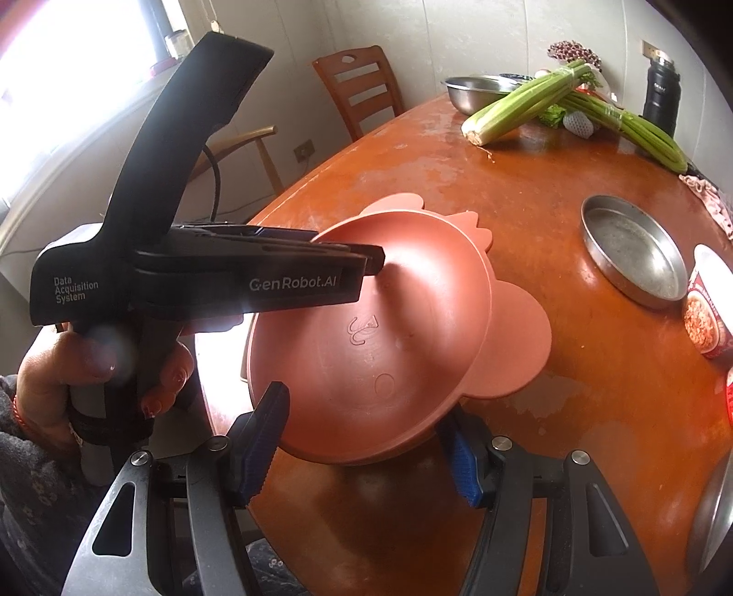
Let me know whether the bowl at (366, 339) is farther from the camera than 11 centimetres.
yes

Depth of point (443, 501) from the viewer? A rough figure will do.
around 12 centimetres

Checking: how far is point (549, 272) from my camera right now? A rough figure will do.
around 19 centimetres

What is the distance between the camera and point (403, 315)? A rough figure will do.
around 15 centimetres

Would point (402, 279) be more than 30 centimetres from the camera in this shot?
no

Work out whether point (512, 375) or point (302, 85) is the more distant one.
point (302, 85)

